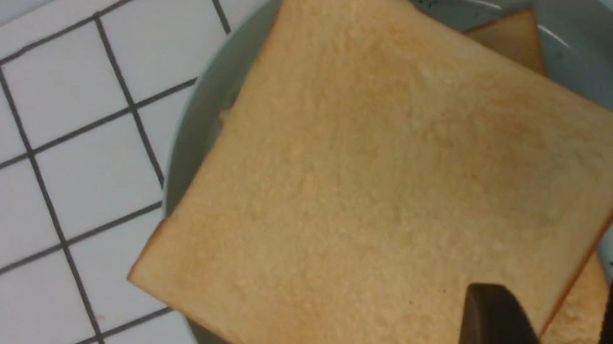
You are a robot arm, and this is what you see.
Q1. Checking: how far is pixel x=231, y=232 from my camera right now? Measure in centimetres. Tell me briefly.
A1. 17.4 cm or so.

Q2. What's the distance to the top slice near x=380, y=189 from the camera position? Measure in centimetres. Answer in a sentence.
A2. The top slice near x=380, y=189 sits about 16.5 cm away.

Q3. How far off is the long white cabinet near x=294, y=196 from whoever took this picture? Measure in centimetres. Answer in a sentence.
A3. I can't answer that: there isn't a long white cabinet in the photo.

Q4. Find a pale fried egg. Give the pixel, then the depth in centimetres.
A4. The camera can't see the pale fried egg from here.

